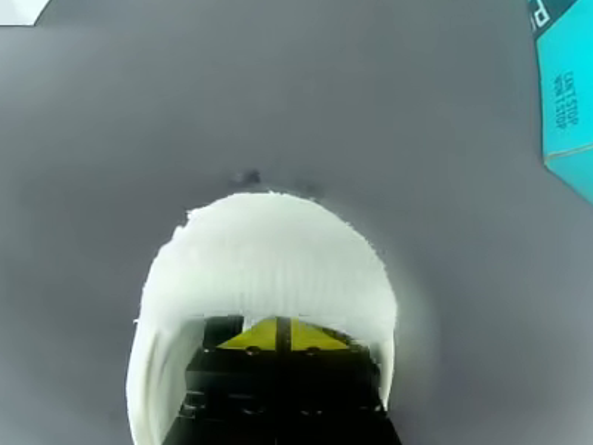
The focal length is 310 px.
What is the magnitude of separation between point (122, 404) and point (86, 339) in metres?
0.04

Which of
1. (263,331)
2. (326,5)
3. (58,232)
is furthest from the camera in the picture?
(326,5)

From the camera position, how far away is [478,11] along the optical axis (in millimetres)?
179

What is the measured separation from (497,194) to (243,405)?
0.622ft

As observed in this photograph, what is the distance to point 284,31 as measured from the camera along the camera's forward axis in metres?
0.16

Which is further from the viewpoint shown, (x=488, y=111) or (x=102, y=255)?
(x=488, y=111)

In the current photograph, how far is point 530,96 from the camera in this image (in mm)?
181

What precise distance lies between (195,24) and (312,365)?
0.609 feet

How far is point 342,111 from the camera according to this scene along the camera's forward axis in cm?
16.2

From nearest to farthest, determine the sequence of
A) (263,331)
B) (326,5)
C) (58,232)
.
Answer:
(263,331) → (58,232) → (326,5)

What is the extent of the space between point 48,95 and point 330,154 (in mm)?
183

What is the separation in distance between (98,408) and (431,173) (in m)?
0.25

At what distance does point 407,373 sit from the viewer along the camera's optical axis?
0.16 meters

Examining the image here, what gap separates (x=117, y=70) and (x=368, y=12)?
16.3 centimetres

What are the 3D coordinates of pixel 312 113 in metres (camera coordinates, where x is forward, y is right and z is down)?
(0.160, 0.009, -0.058)

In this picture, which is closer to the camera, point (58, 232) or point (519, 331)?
point (58, 232)

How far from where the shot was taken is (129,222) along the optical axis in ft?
0.48

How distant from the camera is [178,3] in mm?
152

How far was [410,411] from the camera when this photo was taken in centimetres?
16.3

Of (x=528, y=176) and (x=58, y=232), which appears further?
(x=528, y=176)

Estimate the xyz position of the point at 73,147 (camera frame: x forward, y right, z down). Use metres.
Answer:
(0.143, -0.129, -0.041)

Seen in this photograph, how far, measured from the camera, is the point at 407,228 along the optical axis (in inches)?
6.46

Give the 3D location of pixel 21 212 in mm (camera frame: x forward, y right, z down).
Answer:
(137, -169, -3)
